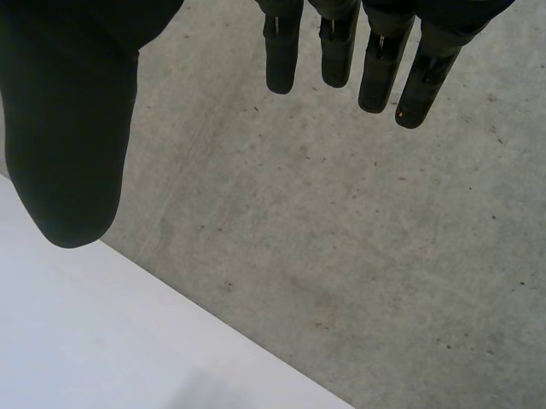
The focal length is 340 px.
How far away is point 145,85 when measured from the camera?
732mm

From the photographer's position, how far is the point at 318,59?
0.666 meters

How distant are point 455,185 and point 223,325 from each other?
0.541 m

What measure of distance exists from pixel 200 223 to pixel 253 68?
34.3 cm

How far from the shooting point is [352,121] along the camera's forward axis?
66.1 centimetres

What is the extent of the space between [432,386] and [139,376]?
0.549m

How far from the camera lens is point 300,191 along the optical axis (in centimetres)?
68.4

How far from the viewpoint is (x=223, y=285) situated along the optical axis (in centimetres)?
72.0

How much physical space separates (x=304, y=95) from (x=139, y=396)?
580 millimetres

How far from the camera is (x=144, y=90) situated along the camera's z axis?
28.85 inches

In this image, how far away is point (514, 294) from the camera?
62.4cm

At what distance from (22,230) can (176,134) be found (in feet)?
1.145

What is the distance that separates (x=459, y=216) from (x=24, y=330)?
723 millimetres

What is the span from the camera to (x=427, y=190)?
2.109 ft

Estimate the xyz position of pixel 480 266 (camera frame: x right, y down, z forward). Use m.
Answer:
(0.399, 0.123, 0.632)

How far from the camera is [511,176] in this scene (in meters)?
0.617

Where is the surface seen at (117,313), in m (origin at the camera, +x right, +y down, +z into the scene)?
(-0.255, 0.187, 0.559)

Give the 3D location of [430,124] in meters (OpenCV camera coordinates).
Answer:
(0.306, -0.147, 0.638)
